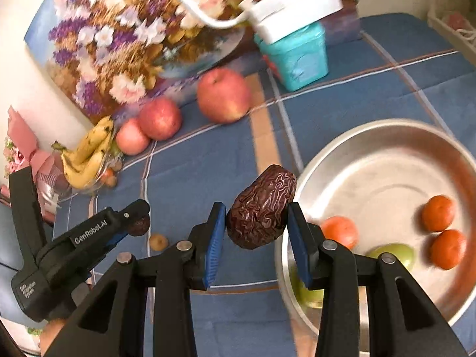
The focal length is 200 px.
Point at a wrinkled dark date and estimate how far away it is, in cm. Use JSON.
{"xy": [255, 220], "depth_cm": 10.6}
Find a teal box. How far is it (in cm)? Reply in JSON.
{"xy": [296, 58], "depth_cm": 23.0}
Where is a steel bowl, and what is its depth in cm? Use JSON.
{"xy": [376, 175], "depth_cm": 18.4}
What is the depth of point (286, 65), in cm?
23.7
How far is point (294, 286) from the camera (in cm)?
14.5
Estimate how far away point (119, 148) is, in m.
0.329
